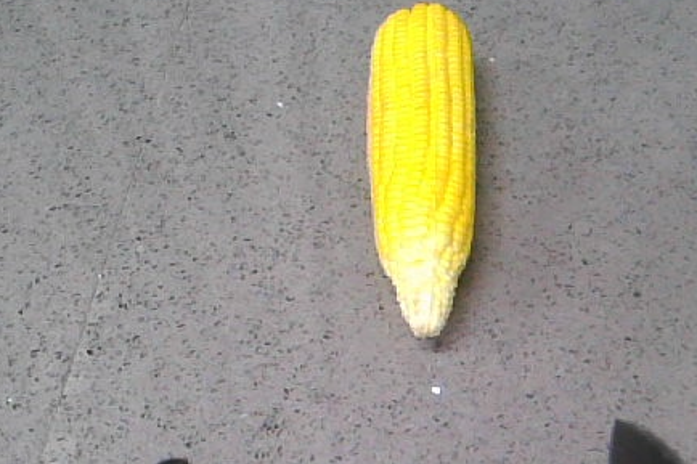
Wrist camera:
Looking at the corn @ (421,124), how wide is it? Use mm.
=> About 46 mm across.
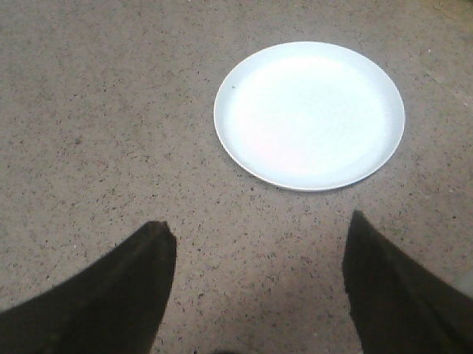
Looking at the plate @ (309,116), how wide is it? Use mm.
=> About 181 mm across.
